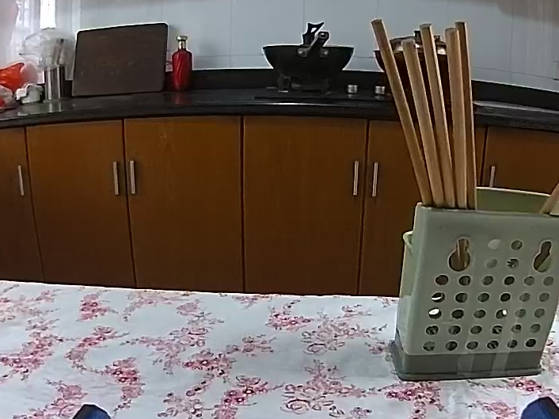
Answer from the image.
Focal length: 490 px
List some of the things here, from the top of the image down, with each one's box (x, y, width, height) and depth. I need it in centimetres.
dark cutting board: [72, 23, 97, 74], 174.2 cm
wooden chopstick: [419, 23, 39, 185], 28.1 cm
wooden cabinet: [243, 117, 124, 177], 146.0 cm
wooden cabinet: [124, 117, 120, 174], 144.2 cm
wooden cabinet: [25, 121, 110, 166], 141.9 cm

